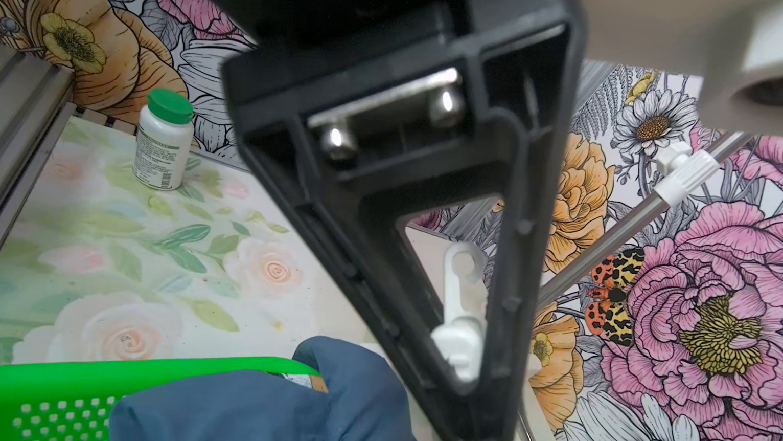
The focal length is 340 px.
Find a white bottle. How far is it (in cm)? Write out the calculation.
Pixel: (163, 137)
Edges: (153, 187), (172, 92)
Span in pixels = √((172 − 153)² + (187 − 92)²) = 97 px
True span ≈ 10.9 cm
Depth = focal length × true span / span in pixels = 340 × 10.9 / 97 = 38.2 cm
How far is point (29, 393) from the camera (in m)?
0.19
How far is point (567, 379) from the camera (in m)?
0.63
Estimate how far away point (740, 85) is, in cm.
7.1
